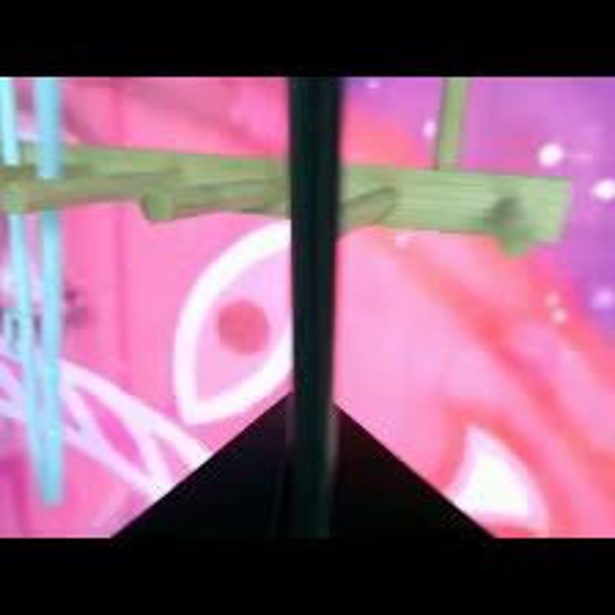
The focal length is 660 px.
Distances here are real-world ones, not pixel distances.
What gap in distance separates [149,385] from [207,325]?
3.9 centimetres

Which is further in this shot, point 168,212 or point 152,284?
point 152,284

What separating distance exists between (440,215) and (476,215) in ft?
0.04

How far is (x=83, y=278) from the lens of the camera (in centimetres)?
27.7

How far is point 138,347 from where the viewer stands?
27.4cm

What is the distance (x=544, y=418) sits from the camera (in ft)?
0.72

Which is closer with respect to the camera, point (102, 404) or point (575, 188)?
point (575, 188)

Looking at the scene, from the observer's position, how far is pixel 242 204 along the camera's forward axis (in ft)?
0.66

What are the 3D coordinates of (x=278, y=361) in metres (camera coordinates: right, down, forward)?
(-0.003, 0.017, 0.253)

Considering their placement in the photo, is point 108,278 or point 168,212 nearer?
point 168,212

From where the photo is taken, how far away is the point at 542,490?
0.23 m

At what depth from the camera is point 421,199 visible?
21.0 cm

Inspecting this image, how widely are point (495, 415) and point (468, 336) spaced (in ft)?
0.10

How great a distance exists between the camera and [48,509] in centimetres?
30.9

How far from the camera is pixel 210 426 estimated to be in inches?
10.60

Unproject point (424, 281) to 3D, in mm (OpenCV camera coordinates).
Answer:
(47, -13, 226)

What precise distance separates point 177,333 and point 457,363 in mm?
110

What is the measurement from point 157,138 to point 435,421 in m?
0.15

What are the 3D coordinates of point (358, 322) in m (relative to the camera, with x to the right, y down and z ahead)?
(0.026, 0.002, 0.237)

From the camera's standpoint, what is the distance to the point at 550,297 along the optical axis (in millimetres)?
213

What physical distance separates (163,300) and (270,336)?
0.05 m
